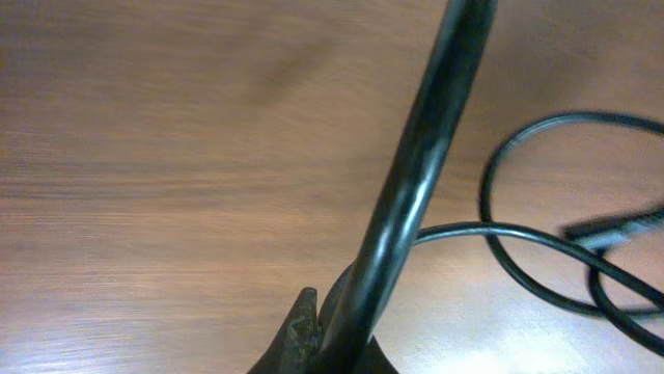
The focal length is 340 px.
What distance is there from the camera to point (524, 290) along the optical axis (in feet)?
1.162

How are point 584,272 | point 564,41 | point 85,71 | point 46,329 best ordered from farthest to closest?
point 564,41
point 584,272
point 85,71
point 46,329

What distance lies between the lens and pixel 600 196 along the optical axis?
1.235ft

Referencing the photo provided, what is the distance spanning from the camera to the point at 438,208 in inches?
13.76

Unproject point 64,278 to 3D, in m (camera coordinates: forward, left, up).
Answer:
(0.297, 0.239, -0.081)

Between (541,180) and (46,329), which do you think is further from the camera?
(541,180)

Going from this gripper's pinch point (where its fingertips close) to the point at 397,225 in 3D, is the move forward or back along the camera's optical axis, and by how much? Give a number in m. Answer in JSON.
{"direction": "back", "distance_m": 0.037}

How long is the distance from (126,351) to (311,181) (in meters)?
0.227

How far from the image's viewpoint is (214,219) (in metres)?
0.319

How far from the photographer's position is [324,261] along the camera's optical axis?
1.079 feet

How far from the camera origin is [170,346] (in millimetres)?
304

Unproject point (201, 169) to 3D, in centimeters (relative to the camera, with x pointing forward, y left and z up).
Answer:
(32.2, 12.5, 1.7)

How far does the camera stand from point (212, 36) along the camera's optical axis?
1.098 ft

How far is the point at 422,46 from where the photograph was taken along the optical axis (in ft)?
1.196

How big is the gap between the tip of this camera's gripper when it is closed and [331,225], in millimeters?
238

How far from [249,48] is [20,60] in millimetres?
208

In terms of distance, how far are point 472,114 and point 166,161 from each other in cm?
31.8

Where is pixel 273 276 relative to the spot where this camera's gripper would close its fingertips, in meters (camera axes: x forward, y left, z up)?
(0.226, 0.056, -0.051)

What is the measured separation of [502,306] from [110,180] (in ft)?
1.337

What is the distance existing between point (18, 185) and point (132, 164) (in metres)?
0.097

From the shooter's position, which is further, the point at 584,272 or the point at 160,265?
the point at 584,272

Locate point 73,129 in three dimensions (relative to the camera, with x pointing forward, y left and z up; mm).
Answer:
(309, 241, 54)

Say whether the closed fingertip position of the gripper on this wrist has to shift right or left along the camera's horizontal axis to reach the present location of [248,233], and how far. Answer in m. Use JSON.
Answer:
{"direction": "left", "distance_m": 0.079}

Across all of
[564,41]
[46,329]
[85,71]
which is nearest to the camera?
[46,329]

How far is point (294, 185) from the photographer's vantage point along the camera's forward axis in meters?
0.332

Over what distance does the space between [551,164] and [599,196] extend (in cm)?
6.8

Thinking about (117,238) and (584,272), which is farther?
(584,272)
